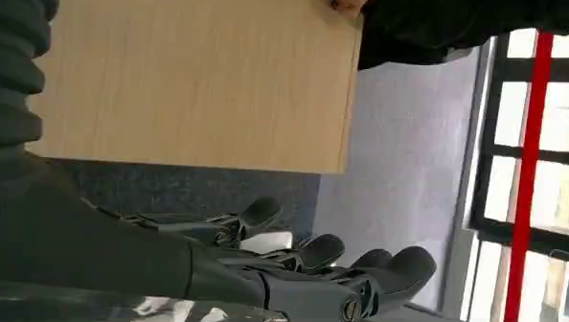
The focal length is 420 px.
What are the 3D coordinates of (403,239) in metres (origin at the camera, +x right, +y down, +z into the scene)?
(0.748, 0.488, 2.542)

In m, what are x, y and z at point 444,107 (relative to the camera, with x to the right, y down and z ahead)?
(1.093, -0.362, 2.724)

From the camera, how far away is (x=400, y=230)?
2.50 meters

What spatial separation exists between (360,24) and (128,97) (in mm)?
407

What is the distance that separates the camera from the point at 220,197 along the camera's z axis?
1443mm

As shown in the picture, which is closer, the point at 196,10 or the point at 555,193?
the point at 196,10

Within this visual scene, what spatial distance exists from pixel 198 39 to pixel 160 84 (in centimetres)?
6.7

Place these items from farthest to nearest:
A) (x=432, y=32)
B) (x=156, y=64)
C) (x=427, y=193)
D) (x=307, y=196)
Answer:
(x=427, y=193) → (x=307, y=196) → (x=432, y=32) → (x=156, y=64)

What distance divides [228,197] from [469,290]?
2.49 metres

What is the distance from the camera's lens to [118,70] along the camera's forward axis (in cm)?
39.7

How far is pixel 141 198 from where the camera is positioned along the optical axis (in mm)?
1241

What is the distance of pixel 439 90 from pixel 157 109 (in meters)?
2.50

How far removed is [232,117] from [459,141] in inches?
112.25

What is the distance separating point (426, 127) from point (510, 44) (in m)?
1.16

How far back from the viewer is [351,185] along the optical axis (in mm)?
2044

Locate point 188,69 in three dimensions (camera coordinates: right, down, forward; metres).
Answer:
(-0.101, -0.097, 0.449)

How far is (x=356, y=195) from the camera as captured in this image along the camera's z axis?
6.868 ft

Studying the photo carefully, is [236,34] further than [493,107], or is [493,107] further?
[493,107]

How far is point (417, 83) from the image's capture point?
2.39 m

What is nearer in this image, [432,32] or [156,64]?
[156,64]

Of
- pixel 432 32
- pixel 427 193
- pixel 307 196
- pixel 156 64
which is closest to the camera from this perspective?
pixel 156 64

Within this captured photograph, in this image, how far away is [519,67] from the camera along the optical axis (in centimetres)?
295.6

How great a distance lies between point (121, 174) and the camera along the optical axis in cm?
118.4
